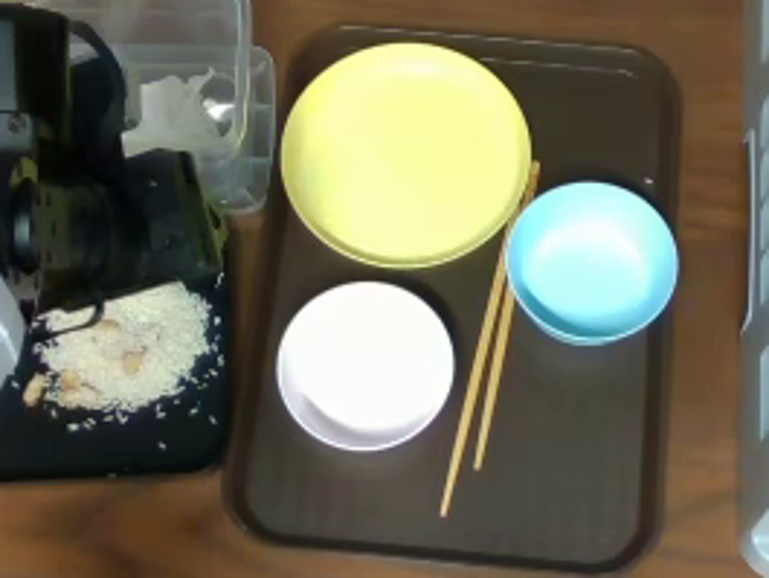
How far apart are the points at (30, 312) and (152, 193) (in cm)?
15.1
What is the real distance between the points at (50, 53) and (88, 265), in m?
0.105
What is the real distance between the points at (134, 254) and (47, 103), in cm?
10.7
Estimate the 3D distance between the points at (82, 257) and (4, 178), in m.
0.119
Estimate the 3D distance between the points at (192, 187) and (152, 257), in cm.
4.7
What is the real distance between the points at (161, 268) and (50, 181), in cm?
8.5
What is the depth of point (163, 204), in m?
0.685
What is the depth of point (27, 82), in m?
0.593
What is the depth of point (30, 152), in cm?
57.5
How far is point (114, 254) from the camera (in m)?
0.664
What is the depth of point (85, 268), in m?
0.647
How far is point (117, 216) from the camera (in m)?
0.663
